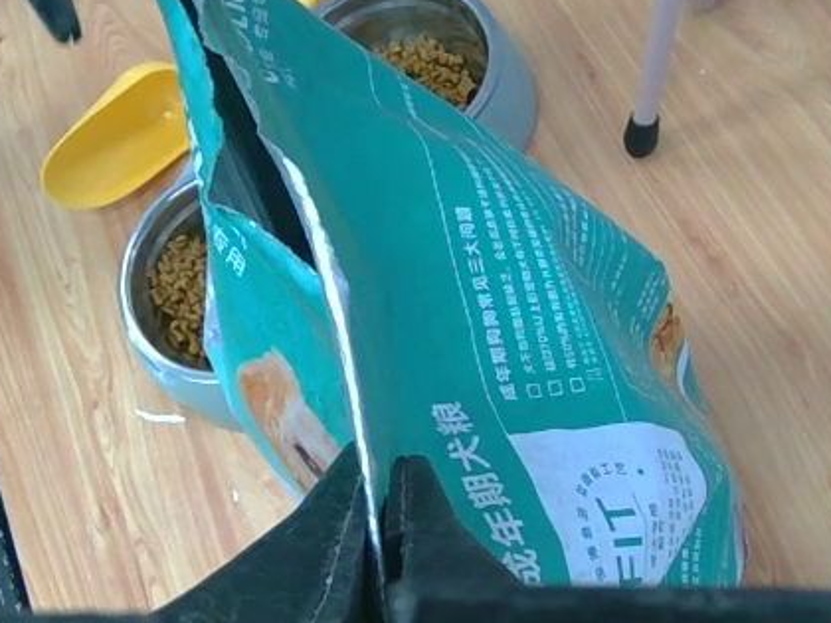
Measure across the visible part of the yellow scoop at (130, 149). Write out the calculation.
Physical size ~ 5.9 cm
Endpoints: (89, 108), (156, 175)
Apparent size = sqrt((156 - 89)**2 + (175 - 108)**2) = 95 px
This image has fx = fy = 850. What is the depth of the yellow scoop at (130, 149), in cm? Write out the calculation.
Distance from the camera = focal length * physical size / apparent size = 850 * 5.9 / 95 = 52.8 cm
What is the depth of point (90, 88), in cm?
60.4
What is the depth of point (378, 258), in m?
0.183
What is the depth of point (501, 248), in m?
0.196
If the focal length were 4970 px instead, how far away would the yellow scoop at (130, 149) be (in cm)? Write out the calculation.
Distance from the camera = focal length * physical size / apparent size = 4970 * 5.9 / 95 = 308.7 cm
